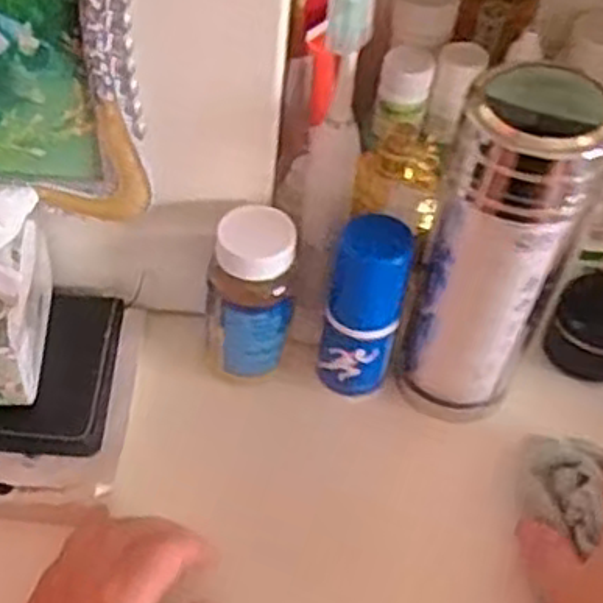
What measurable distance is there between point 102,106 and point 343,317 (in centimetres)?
16.2

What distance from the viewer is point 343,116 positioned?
17.72 inches

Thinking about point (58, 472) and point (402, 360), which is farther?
point (402, 360)

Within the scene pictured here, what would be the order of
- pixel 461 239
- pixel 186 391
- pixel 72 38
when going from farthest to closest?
pixel 186 391, pixel 461 239, pixel 72 38

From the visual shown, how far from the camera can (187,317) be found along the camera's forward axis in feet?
1.786

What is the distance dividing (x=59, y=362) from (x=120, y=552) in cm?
13.2

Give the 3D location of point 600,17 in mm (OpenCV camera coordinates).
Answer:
(162, -155, 566)

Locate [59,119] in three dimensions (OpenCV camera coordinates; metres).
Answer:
(-0.114, -0.086, 0.428)

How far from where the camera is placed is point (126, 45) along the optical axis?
0.397m

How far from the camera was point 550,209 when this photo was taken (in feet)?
1.366

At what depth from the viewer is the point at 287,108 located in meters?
0.529

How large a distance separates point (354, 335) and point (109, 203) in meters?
0.144

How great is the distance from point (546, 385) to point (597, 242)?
8.5cm

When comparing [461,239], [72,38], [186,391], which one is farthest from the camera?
[186,391]

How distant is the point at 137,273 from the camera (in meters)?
0.526

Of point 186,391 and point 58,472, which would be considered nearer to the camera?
point 58,472

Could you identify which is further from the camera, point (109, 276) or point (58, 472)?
point (109, 276)

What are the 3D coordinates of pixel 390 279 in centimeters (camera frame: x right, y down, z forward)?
(4.2, -0.9, 46.2)

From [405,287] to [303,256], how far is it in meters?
0.066

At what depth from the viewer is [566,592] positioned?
0.413 metres

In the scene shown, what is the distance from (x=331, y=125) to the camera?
0.453 meters

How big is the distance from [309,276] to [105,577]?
0.219 metres

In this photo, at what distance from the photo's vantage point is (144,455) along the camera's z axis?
1.656ft
